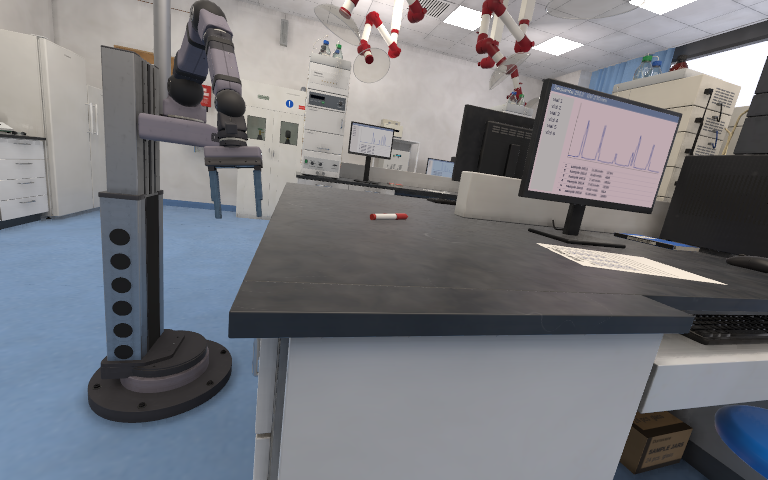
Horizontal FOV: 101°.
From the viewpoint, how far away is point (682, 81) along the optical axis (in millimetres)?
1680

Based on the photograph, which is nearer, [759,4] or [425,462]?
[425,462]

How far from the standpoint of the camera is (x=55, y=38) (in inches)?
161.02

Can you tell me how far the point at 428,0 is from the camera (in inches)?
149.09

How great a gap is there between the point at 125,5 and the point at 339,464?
6090 mm

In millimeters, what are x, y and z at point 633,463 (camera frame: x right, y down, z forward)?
(913, 818, 1165)

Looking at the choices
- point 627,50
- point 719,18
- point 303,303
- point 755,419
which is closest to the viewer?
point 303,303

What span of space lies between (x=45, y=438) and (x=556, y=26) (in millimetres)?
5490

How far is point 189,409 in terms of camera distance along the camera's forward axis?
116.7 cm

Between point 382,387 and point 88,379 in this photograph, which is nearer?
point 382,387

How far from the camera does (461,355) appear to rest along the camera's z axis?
1.156ft

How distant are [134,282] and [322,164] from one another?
6.438ft

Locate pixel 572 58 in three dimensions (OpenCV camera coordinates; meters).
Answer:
(2.862, -2.756, 4.836)

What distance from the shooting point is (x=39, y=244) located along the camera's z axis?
8.437ft

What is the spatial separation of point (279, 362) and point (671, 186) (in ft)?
7.191

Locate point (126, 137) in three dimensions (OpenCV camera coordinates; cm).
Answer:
(-81.7, -32.5, 101.1)

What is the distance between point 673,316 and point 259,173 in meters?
0.845

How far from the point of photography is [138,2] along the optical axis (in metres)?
4.216

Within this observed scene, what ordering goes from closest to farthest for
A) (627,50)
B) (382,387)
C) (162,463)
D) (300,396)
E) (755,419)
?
(300,396) < (382,387) < (755,419) < (162,463) < (627,50)

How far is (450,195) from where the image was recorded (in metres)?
3.195

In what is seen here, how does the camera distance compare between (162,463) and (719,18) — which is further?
(719,18)

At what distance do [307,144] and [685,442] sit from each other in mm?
2893

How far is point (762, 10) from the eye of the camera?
124.19 inches
